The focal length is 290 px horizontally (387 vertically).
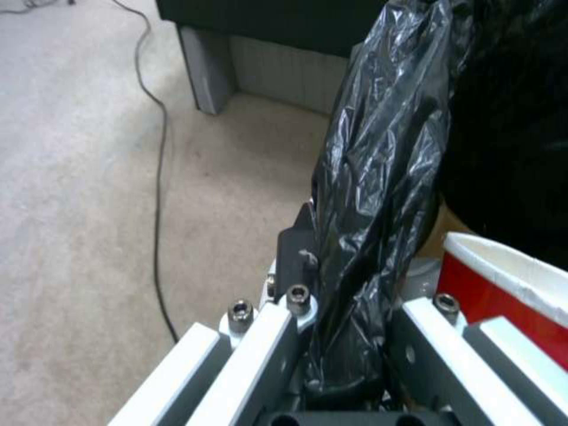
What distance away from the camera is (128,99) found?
889mm

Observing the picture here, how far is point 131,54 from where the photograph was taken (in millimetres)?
1064

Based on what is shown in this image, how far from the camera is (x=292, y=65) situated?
73.8 cm

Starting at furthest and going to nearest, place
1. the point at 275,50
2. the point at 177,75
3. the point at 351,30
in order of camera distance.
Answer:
the point at 177,75 > the point at 275,50 > the point at 351,30

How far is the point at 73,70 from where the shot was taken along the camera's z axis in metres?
1.033

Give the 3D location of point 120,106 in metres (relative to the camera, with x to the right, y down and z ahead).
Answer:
(-0.487, -0.250, 0.875)

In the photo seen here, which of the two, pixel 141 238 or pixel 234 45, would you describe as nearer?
pixel 141 238

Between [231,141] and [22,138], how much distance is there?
1.996 feet

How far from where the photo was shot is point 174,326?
0.481 meters

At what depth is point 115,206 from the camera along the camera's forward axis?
0.641 m

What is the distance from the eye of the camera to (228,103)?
831 mm

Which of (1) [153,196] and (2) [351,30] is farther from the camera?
(1) [153,196]

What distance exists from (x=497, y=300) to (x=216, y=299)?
1.390 feet

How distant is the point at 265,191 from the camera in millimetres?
633

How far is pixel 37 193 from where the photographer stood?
68.2 centimetres

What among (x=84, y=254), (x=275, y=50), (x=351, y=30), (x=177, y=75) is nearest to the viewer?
(x=351, y=30)

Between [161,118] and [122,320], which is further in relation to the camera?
[161,118]

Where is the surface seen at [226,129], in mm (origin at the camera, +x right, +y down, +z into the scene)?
(-146, -171, 765)

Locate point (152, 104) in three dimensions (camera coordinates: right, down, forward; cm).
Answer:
(-38.7, -25.1, 86.5)

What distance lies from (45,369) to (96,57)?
36.76 inches

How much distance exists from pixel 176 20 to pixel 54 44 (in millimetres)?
873

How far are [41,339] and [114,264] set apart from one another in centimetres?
13.8

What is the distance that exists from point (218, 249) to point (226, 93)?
401mm
